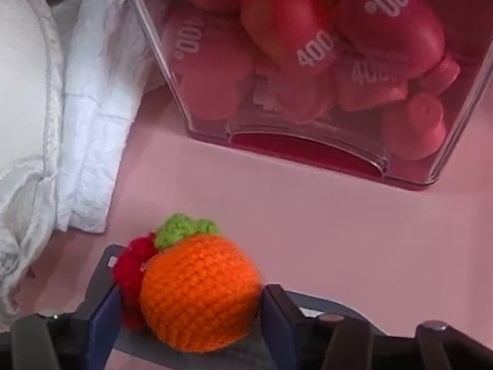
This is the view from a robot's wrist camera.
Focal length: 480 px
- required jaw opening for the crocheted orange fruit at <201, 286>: 4 centimeters
